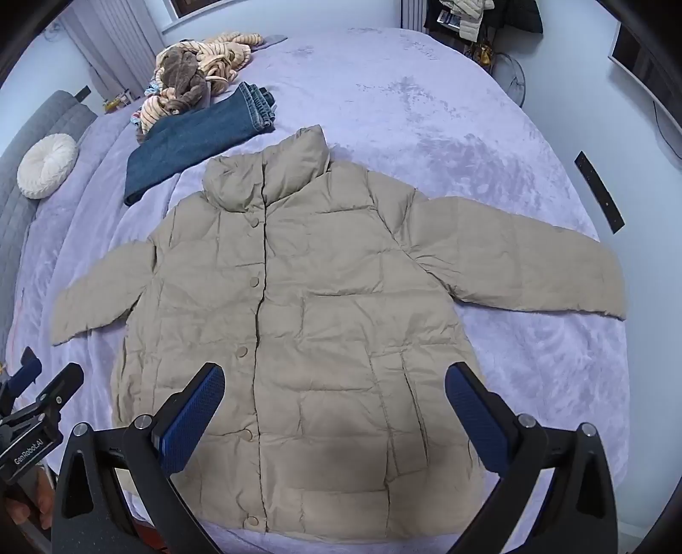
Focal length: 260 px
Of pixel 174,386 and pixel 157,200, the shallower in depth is pixel 174,386.
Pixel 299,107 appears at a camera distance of 20.9 inches.
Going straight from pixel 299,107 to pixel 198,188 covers 12.5 inches.
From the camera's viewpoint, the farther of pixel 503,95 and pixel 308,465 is pixel 503,95.
